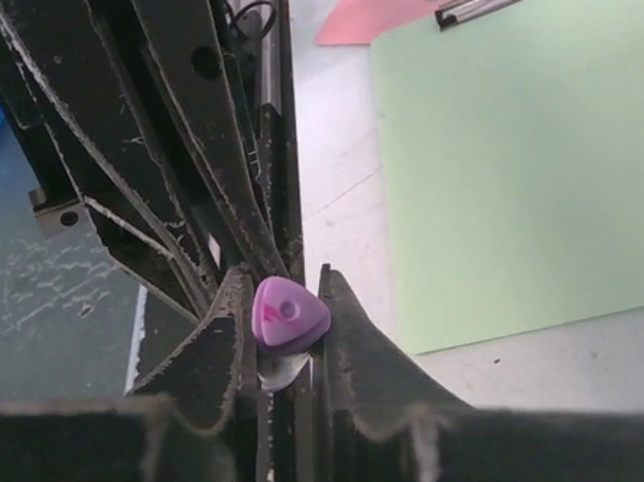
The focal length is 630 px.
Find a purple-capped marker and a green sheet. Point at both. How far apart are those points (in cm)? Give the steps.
Purple-capped marker: at (290, 318), depth: about 10.8 cm
Green sheet: at (588, 202), depth: about 37.6 cm
Difference across the image: about 17.8 cm
Depth difference = 37.6 - 10.8 = 26.8 cm
Distance = sqrt(difference across the image^2 + depth difference^2) = sqrt(17.8^2 + 26.8^2) = 32.2 cm
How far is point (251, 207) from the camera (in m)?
0.161
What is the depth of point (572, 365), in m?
0.330
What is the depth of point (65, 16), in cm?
14.9
